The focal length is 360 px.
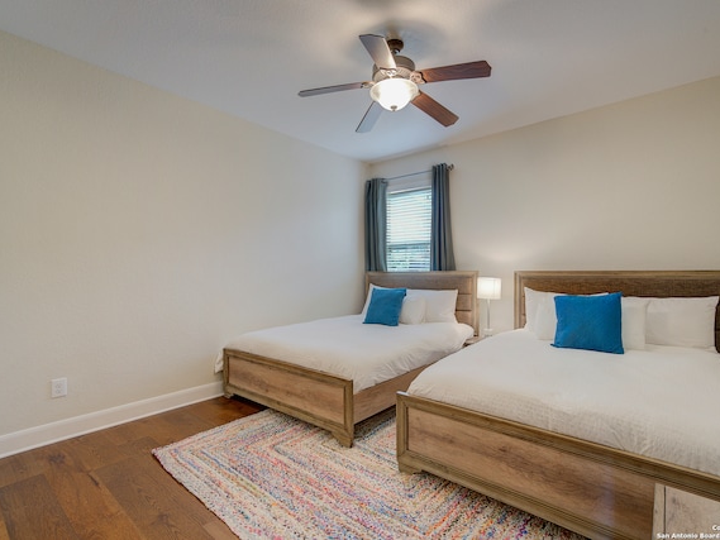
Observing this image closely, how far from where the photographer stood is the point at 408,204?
4631 millimetres

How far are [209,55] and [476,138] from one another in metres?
2.80

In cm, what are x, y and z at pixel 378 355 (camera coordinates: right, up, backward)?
(14, -62, -258)

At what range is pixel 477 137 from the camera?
13.1 feet

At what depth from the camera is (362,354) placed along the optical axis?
2.52 metres

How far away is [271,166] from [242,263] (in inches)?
43.1

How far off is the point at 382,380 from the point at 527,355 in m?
0.97

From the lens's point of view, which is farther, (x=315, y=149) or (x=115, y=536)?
(x=315, y=149)

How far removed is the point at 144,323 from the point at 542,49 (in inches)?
139

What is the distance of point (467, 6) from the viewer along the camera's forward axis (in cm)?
201

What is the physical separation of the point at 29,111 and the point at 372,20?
90.7 inches

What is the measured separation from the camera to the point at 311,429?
2653 millimetres

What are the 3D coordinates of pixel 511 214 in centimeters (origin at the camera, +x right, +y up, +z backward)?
(160, 59, -378)

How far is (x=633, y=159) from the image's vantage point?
3.09 meters

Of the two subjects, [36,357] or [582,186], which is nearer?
[36,357]

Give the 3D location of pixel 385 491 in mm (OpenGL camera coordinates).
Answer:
(133, -1163, -1885)

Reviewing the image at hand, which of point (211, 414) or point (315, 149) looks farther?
point (315, 149)

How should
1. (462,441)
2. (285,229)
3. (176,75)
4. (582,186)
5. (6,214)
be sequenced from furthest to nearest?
(285,229)
(582,186)
(176,75)
(6,214)
(462,441)

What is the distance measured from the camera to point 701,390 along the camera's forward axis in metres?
1.68

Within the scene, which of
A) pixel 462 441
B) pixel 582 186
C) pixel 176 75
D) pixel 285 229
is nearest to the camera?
pixel 462 441

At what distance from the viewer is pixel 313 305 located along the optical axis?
4286 millimetres

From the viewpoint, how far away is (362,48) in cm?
238

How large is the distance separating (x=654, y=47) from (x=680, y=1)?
0.45m
